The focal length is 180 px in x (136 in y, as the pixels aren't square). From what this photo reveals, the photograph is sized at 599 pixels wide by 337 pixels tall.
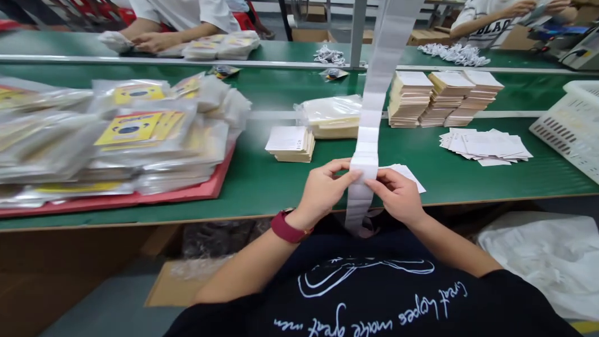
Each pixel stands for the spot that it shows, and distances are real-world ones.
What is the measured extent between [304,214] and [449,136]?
0.465 meters

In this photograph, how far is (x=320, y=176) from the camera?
25.2cm

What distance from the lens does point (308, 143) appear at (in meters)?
0.396

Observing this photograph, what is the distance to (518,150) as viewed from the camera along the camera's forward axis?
31.2 cm

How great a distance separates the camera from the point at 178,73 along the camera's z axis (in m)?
0.942

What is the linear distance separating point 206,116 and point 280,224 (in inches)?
12.99

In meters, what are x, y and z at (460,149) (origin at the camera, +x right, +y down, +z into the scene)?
(0.398, -0.064, 0.352)

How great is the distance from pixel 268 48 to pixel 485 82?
1112 mm

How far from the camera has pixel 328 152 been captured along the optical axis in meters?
0.428

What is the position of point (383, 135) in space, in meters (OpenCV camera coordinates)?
(0.237, -0.126, 0.462)

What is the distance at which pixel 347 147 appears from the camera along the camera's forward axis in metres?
0.431

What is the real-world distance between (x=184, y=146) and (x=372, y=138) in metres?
0.329

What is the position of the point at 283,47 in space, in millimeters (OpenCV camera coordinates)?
(-95, -1011, 1151)

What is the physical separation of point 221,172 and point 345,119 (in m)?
0.288

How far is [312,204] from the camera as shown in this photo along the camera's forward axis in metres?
0.243

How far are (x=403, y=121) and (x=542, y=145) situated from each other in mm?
409

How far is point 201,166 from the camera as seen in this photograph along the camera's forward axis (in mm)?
366

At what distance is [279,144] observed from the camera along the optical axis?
1.263 feet
